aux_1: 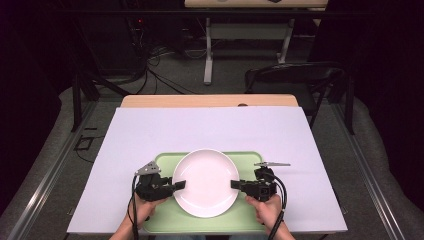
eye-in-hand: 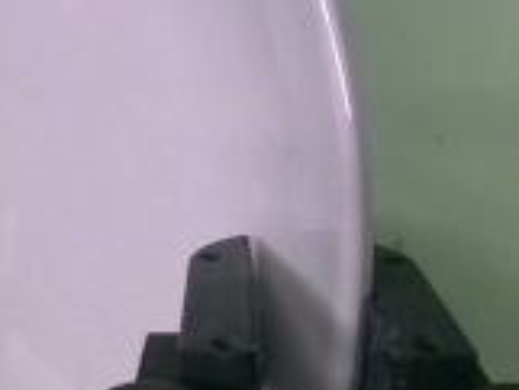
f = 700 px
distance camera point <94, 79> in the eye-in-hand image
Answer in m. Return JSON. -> {"result_m": 0.143}
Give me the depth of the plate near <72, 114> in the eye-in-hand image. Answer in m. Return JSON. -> {"result_m": 0.153}
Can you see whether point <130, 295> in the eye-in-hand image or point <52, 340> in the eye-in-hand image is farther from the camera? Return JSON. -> {"result": "point <52, 340> in the eye-in-hand image"}
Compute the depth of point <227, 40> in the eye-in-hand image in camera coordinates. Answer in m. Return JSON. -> {"result_m": 0.102}
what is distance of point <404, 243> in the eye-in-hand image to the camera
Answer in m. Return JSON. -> {"result_m": 0.144}
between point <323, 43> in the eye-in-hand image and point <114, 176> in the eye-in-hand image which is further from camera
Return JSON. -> {"result": "point <114, 176> in the eye-in-hand image"}
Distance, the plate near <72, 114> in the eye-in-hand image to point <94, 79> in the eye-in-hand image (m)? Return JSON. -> {"result_m": 0.014}
